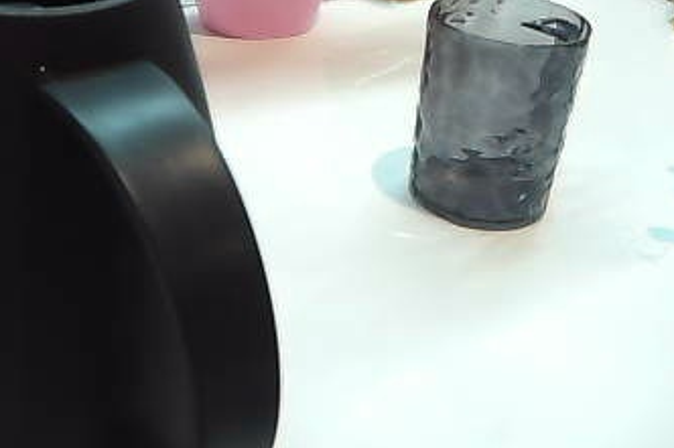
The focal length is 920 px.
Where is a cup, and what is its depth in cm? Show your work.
Position in the image: (502, 51)
Edges: (421, 93), (565, 126)
Span in the image = √((565 - 421)² + (126 - 93)²) = 148 px
Physical span ≈ 7.0 cm
Distance from the camera = focal length · physical span / span in the image = 920 · 7.0 / 148 = 43.5 cm
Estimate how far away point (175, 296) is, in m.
0.19
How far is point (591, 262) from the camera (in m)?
0.43
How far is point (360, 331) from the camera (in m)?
0.38
